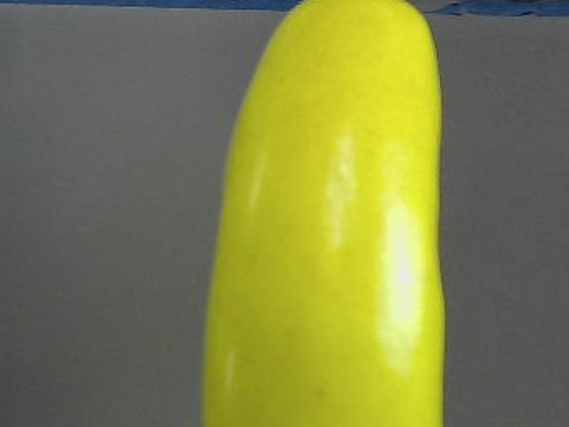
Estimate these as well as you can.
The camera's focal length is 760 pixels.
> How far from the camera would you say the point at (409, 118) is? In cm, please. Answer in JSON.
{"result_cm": 14.1}
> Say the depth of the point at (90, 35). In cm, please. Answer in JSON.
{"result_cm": 55.3}
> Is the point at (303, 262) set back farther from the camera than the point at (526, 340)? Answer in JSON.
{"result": false}
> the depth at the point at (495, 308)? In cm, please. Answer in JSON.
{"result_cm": 43.7}
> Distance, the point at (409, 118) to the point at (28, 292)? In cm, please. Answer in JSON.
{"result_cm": 47.1}
